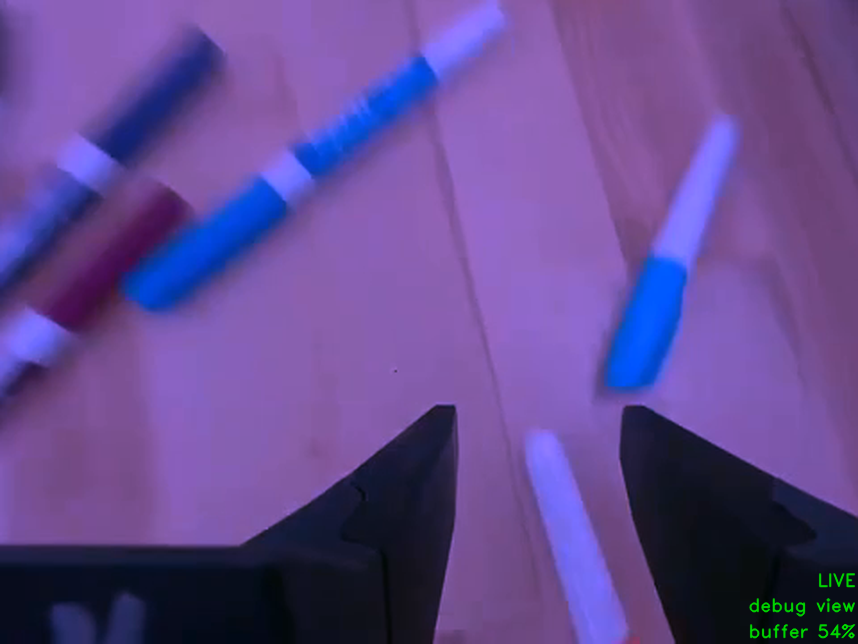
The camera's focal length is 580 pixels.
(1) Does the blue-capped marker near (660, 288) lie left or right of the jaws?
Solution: right
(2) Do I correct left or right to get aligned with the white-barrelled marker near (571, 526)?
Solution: right
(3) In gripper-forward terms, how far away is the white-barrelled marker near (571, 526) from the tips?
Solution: 1.9cm
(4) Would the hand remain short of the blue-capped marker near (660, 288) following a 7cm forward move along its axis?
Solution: nope
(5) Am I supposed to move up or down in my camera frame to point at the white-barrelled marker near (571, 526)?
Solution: down
